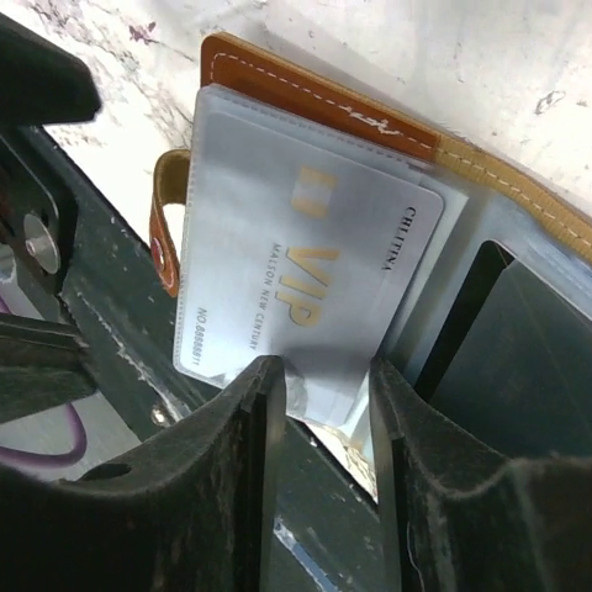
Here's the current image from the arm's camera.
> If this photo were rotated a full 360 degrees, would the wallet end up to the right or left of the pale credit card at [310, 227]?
Right.
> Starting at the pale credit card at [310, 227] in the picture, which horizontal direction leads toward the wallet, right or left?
Right.
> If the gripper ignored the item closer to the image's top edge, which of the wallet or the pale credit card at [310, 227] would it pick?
The wallet.
